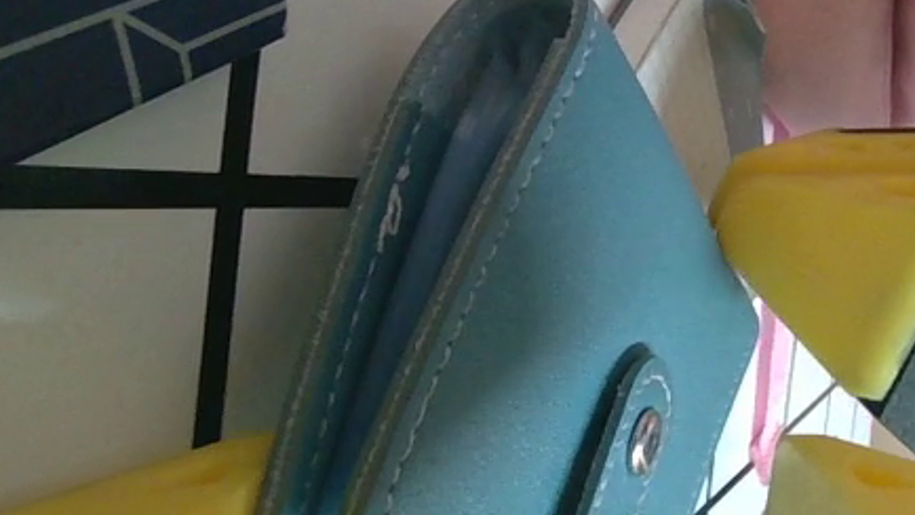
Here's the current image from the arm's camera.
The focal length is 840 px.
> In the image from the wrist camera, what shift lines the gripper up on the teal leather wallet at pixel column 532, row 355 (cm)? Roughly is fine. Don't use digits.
Left zero centimetres / up one centimetre
